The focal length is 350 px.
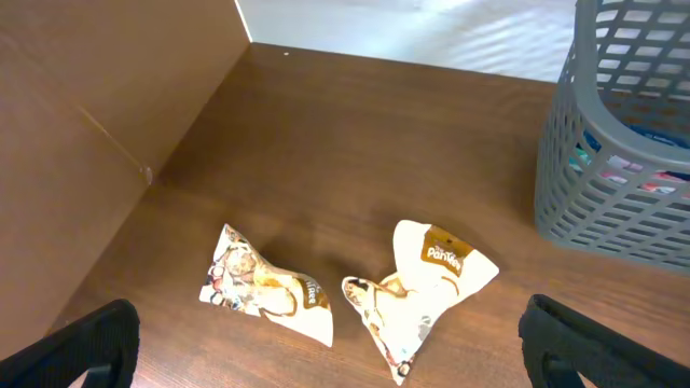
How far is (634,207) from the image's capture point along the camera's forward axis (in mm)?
357

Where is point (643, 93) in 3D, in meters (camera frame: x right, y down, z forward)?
(0.488, -0.168, 0.570)

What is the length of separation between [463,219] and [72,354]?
0.538 meters

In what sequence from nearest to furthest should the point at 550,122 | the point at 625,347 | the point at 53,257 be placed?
the point at 625,347 < the point at 550,122 < the point at 53,257

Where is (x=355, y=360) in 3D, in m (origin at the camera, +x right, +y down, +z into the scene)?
(0.012, 0.223, 0.470)

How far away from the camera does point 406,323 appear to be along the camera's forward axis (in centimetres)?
45.3

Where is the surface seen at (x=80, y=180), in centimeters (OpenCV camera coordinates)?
(-41.4, -2.3, 53.9)

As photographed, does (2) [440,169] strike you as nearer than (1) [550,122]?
No

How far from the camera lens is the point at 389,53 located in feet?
2.455

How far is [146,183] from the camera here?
659 mm

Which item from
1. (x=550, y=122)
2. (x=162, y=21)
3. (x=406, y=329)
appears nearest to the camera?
(x=406, y=329)

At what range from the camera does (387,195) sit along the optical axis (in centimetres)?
59.1

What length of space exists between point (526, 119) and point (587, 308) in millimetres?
338

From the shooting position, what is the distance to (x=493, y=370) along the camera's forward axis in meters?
0.444

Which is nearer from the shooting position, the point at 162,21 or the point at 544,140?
the point at 544,140

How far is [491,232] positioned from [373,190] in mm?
198

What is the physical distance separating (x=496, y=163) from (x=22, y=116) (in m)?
0.694

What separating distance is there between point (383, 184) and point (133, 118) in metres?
0.447

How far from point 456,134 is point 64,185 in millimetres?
642

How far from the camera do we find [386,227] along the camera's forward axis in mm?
561

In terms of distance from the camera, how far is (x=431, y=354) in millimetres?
463

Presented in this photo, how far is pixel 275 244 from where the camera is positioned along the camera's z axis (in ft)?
1.872

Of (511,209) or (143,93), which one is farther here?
(143,93)
